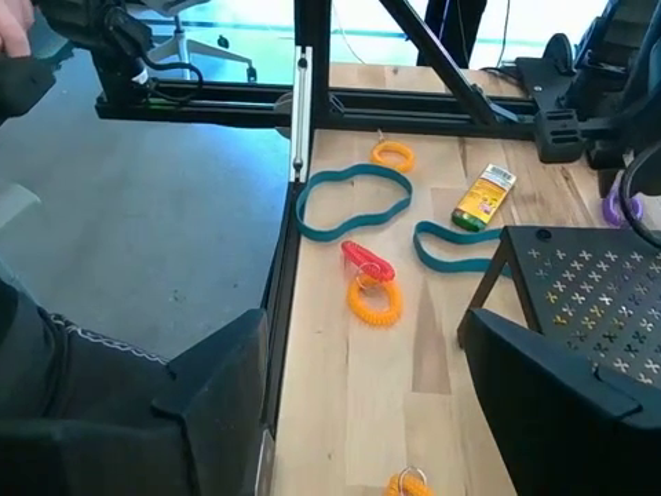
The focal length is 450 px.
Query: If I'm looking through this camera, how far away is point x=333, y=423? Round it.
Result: approx. 0.33m
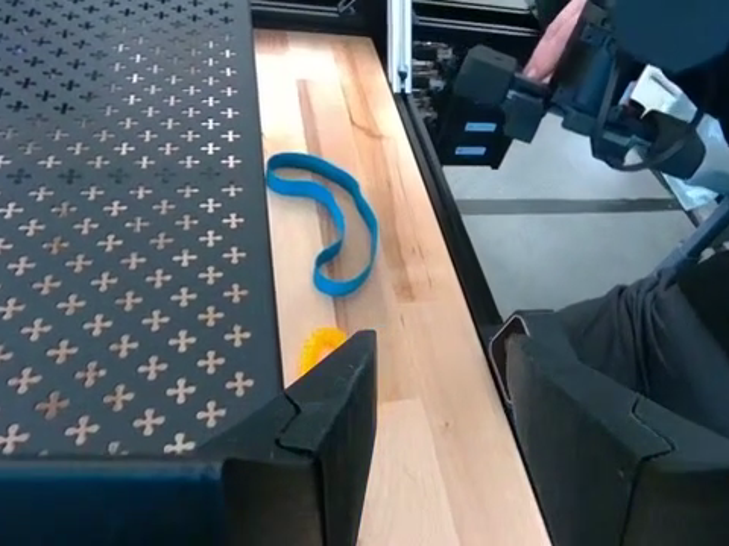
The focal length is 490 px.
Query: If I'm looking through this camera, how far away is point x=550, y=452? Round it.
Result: approx. 0.08m
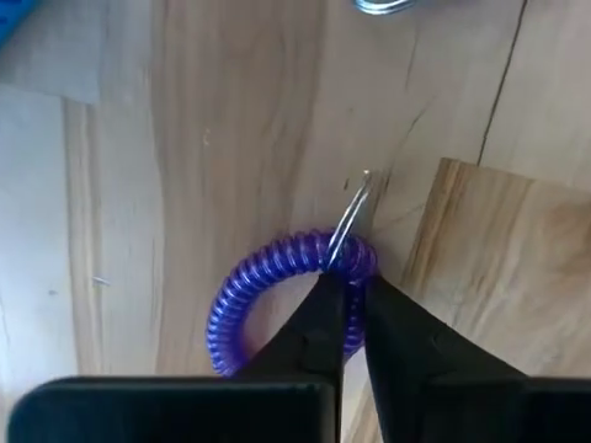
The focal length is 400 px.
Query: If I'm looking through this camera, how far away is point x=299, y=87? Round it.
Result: approx. 0.09m
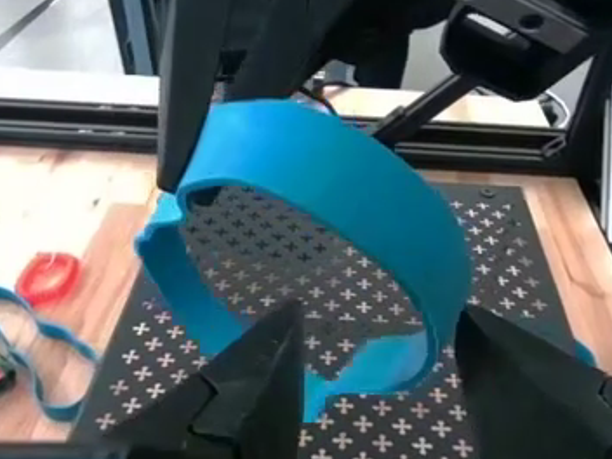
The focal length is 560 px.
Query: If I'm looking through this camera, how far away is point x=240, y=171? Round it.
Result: approx. 0.09m
